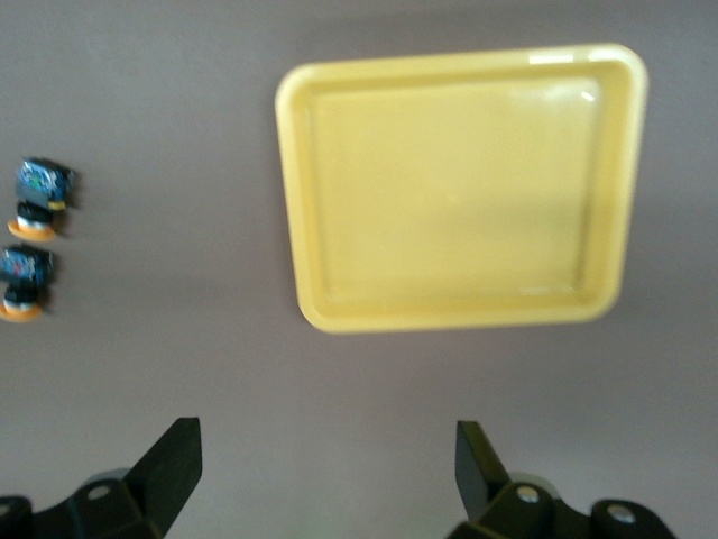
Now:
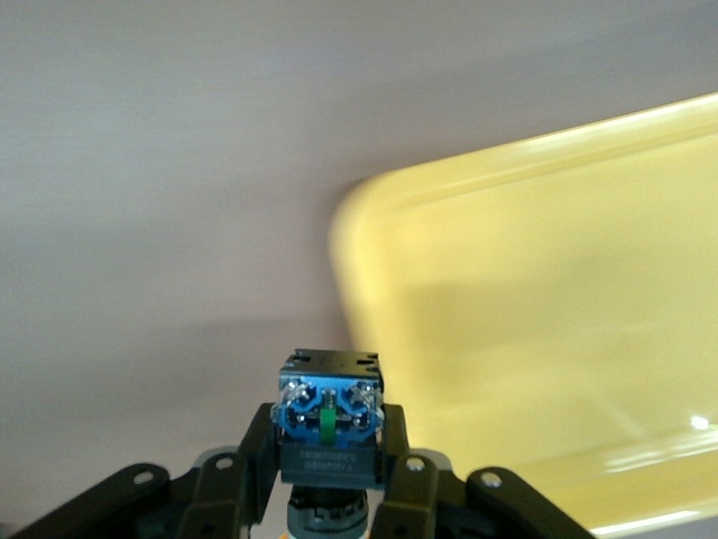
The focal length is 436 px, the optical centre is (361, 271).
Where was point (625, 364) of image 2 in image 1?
[446, 221]
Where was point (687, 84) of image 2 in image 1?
[492, 49]
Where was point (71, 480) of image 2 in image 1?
[107, 229]
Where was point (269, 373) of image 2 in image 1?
[232, 183]
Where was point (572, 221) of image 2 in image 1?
[419, 121]
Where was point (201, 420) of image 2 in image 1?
[188, 206]
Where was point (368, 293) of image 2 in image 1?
[289, 134]
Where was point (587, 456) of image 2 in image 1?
[419, 281]
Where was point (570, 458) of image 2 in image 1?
[408, 280]
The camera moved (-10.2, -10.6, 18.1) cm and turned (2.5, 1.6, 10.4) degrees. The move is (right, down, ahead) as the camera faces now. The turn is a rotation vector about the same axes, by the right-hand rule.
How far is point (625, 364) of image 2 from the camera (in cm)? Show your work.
Match in image 1: (446, 221)
Lens distortion: small
Without the rotation = (446, 221) rotated by (-2.5, -1.6, -10.4) degrees = (425, 227)
Shift in x = 425 − 625 = -200 px
Pixels from centre = 425 − 361 = 64 px
Depth = (focal length × move right − pixels from centre × move ahead) ÷ shift = (436 × (-10.2) − 64 × 18.1) ÷ (-200) = (-4447.2 − 1158.4) ÷ (-200) = -5605.6 ÷ (-200) = 28.0 cm
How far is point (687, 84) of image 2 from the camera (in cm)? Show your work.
Match in image 1: (492, 49)
Lens distortion: small
Without the rotation = (492, 49) rotated by (-2.5, -1.6, -10.4) degrees = (437, 56)
Shift in x = 437 − 687 = -250 px
Pixels from centre = 437 − 361 = 76 px
Depth = (focal length × move right − pixels from centre × move ahead) ÷ shift = (436 × (-10.2) − 76 × 18.1) ÷ (-250) = (-4447.2 − 1375.6) ÷ (-250) = -5822.8 ÷ (-250) = 23.3 cm
